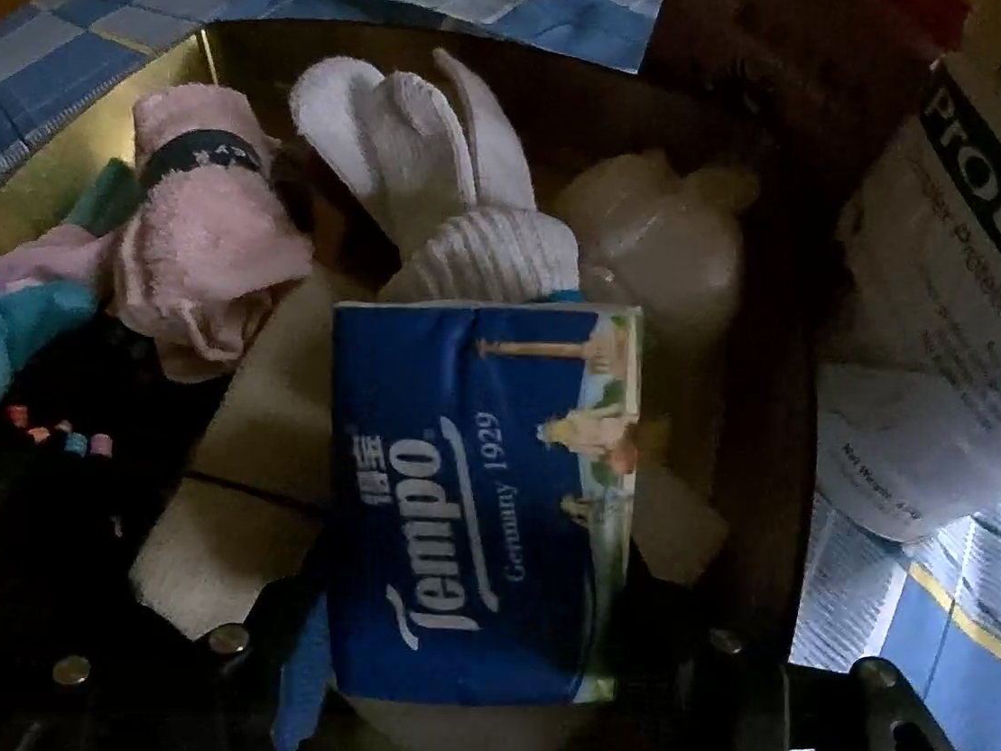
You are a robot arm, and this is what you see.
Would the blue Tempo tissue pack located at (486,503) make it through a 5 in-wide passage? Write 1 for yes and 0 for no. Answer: 1
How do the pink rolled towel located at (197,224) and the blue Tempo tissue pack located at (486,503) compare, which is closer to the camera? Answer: The blue Tempo tissue pack is closest.
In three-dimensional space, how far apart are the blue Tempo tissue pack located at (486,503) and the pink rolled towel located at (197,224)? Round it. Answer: Just about 0.10 m.
